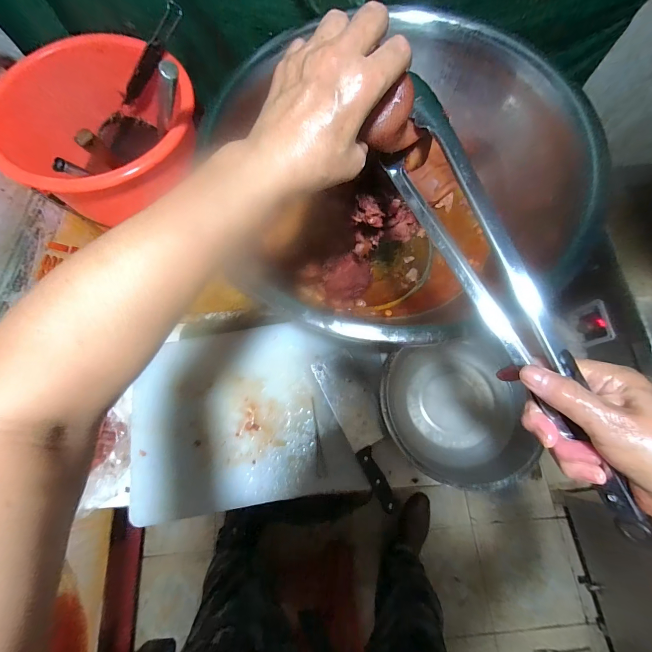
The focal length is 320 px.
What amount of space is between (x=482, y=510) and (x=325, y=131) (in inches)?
54.08

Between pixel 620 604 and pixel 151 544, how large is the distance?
1.523 m

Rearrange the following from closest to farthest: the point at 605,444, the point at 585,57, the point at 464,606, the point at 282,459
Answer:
the point at 605,444 → the point at 282,459 → the point at 585,57 → the point at 464,606

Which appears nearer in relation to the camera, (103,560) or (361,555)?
(103,560)

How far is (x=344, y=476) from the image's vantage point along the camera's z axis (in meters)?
0.567

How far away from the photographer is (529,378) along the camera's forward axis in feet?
0.758

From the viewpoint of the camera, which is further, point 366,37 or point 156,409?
point 156,409

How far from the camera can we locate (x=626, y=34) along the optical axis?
0.848m

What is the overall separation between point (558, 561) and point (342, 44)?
1.601 meters

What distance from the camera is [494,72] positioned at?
1.991 ft

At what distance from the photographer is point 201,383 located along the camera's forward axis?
0.633m

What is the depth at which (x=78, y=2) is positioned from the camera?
65.2 cm

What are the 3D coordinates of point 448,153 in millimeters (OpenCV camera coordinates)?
(101, -141, 259)

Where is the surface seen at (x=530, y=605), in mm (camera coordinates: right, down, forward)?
(707, 964, 1091)

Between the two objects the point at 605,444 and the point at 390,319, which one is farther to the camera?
the point at 390,319

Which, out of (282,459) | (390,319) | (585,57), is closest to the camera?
(282,459)

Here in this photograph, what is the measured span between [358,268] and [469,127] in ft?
1.414

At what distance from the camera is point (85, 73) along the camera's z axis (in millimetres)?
662

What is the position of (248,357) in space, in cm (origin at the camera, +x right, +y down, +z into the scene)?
(-16.1, 6.4, 65.5)

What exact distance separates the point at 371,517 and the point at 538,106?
4.152 ft

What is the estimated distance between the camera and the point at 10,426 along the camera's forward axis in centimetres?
15.5

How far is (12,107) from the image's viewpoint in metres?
0.580

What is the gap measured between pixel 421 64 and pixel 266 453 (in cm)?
86.2
